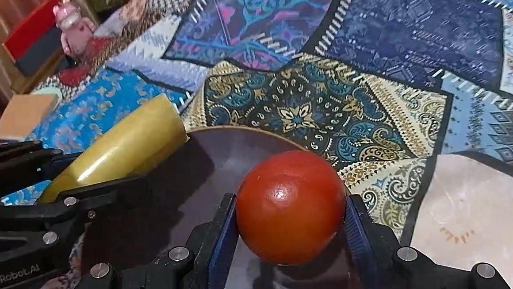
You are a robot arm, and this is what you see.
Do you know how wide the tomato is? I'd say 4.7 centimetres.
